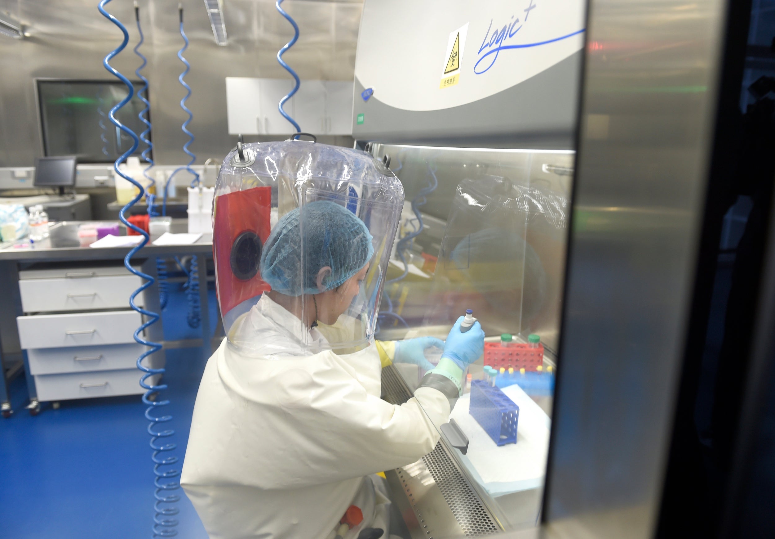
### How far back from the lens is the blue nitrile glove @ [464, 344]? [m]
The camera is 1.298m from the blue nitrile glove @ [464, 344].

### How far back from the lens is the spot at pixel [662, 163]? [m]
The camera is 0.580m from the spot at pixel [662, 163].

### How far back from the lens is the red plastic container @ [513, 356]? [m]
The camera is 1.367m from the red plastic container @ [513, 356].

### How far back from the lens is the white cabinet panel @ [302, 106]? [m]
The camera is 4.862m from the white cabinet panel @ [302, 106].

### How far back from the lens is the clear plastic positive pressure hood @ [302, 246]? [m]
The camera is 1.174m from the clear plastic positive pressure hood @ [302, 246].

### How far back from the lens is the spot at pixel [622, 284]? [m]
The camera is 0.597m from the spot at pixel [622, 284].

